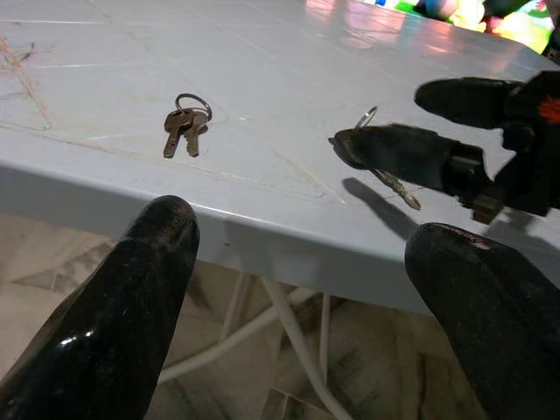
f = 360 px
Q: depth from camera for the spot at <204, 353>
Answer in centimeters. Round it.
A: Somewhere near 76cm.
Q: hey which is further back, the spot at <528, 222> or the spot at <466, 193>
A: The spot at <528, 222>, by depth.
Q: Is the distance from the camera to the spot at <228, 155> greater than the distance to the spot at <177, 282>? (yes/no)
A: yes
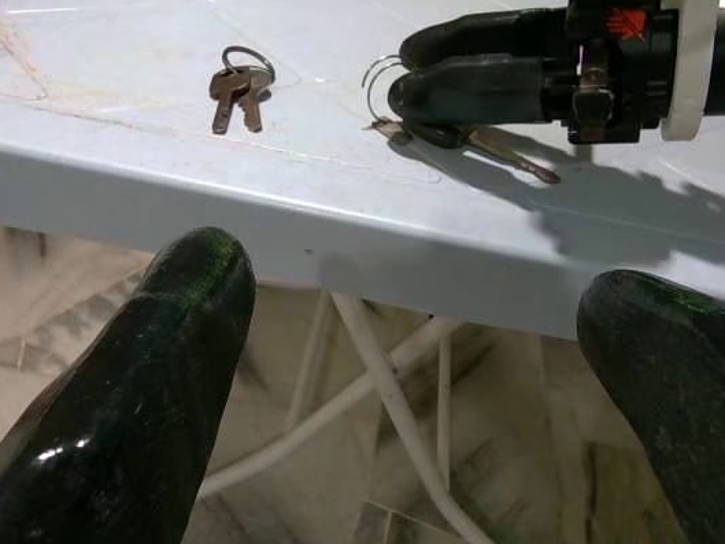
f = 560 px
Q: depth from camera for the spot at <151, 217>
Answer in centimeters. Round it.
A: Somewhere near 22cm.
Q: hey which is further back, the spot at <627, 255> or the spot at <535, 396>
A: The spot at <535, 396>, by depth.
Q: Is the distance from the camera to the spot at <596, 514> greater than the distance to the spot at <207, 321>? (yes/no)
A: yes
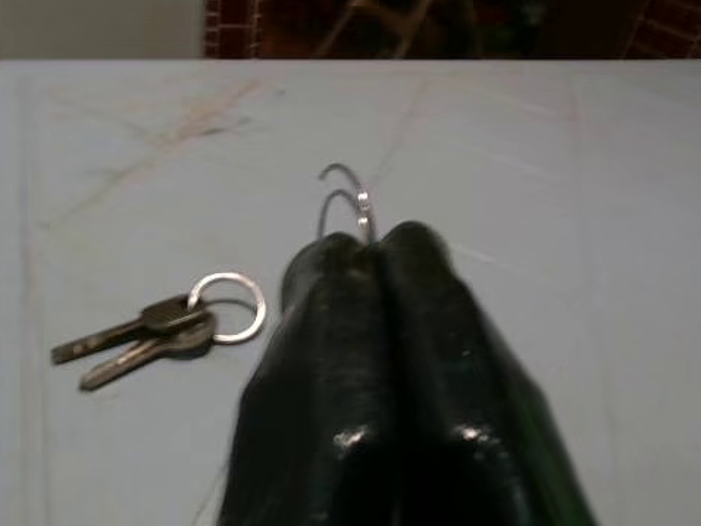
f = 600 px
Q: depth from camera for the spot at <171, 260>
Answer in centimeters. Round it.
A: Somewhere near 24cm.
Q: hey which is further back, the spot at <360, 309> or the spot at <553, 121>
A: The spot at <553, 121>, by depth.
Q: Is the distance from the camera to the spot at <119, 246> greater than the distance to the spot at <684, 34>? (yes/no)
A: no
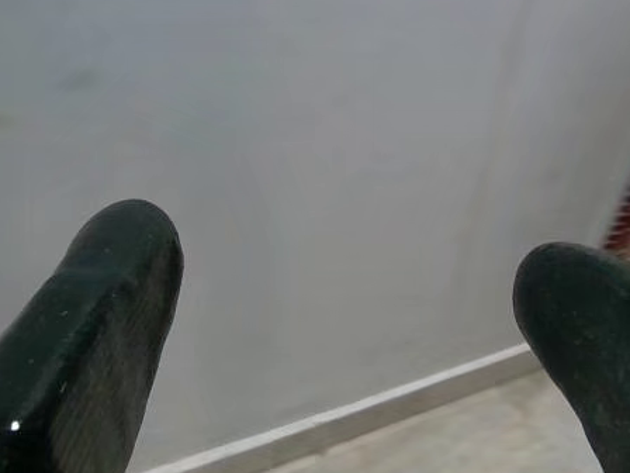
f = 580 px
Q: depth from camera for the spot at <404, 286>
Answer in centimeters. Round it.
A: Somewhere near 80cm.
Q: hey which is further back, the spot at <360, 345> or the spot at <110, 459>
A: The spot at <360, 345>, by depth.
Q: Is the distance from the camera to the spot at <331, 376> greater than the distance to the spot at <89, 365>? (yes/no)
A: yes
